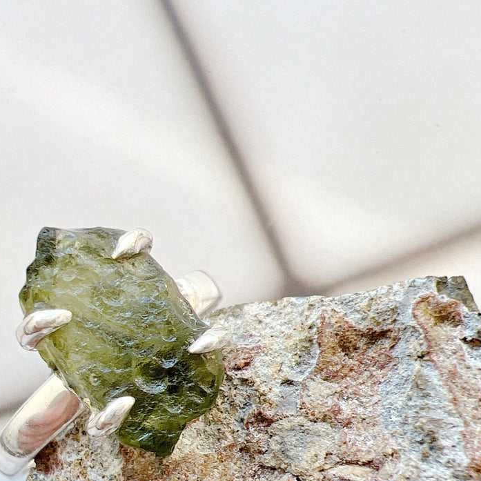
How wide is the silver ring located at (111, 344) where the fingers would close on it? Answer in a sentence.
The span of the silver ring located at (111, 344) from edge to edge is 2.0 cm.
Where along the depth axis is the silver ring located at (111, 344), counting from the camera? Answer in a sentence.
The depth at the silver ring located at (111, 344) is 8.7 cm.
